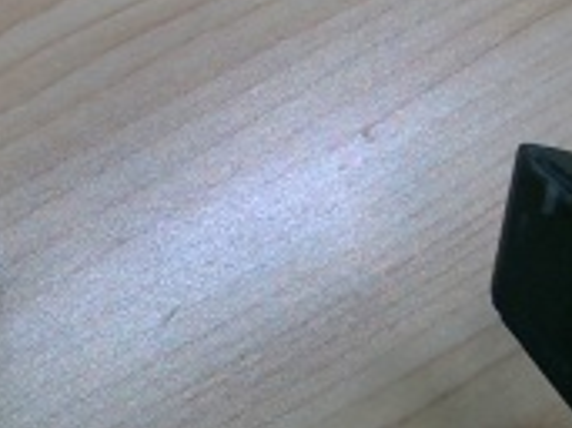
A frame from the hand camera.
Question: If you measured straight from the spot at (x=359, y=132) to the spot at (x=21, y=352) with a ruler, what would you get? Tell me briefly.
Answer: 2.8 inches or so.

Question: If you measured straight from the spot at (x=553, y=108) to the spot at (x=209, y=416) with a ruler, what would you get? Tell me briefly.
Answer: 3.5 inches or so.

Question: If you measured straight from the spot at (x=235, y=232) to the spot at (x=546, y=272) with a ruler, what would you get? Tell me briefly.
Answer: 1.9 inches or so.

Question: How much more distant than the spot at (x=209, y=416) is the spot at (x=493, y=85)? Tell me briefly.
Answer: By about 1.6 inches.

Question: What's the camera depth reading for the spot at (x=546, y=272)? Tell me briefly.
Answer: Roughly 3.7 inches.

